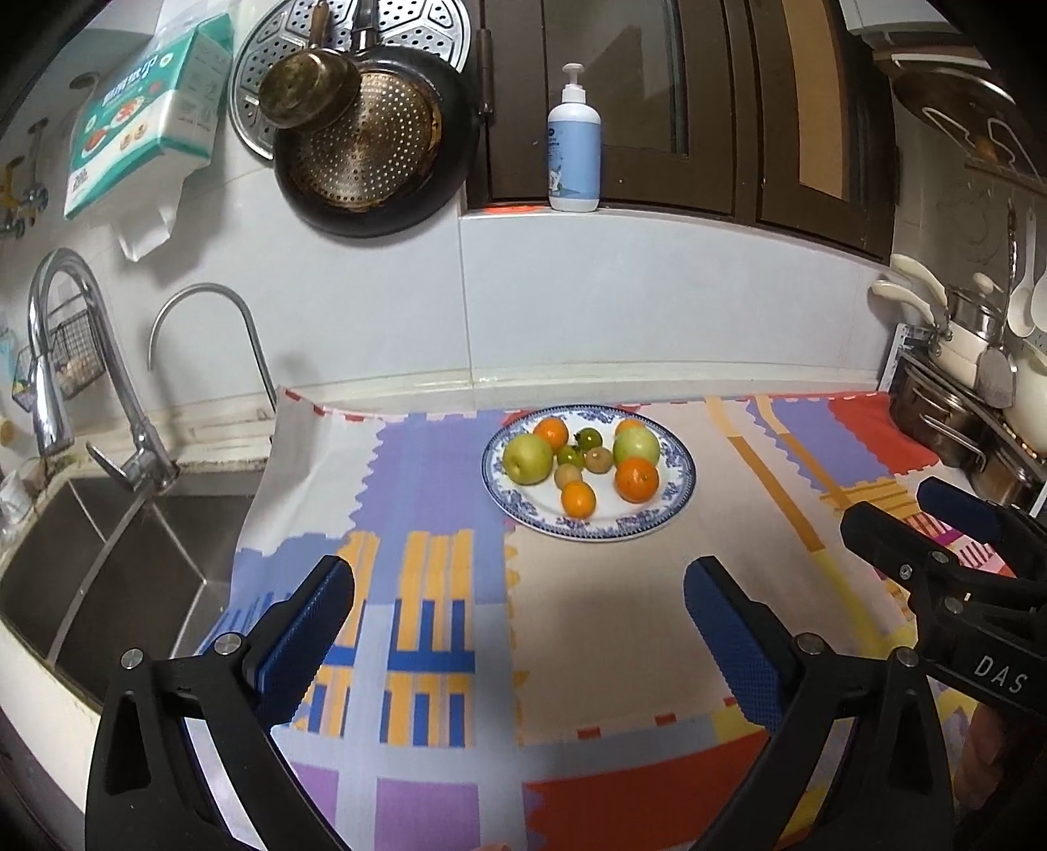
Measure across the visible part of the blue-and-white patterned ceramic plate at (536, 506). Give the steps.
True size ≈ 21.5 cm
Edge pixels: (482, 472), (695, 472)
Apparent size = 695 − 482 = 213 px
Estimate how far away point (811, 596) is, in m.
0.257
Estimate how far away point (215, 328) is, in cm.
41.4
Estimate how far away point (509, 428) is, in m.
0.461
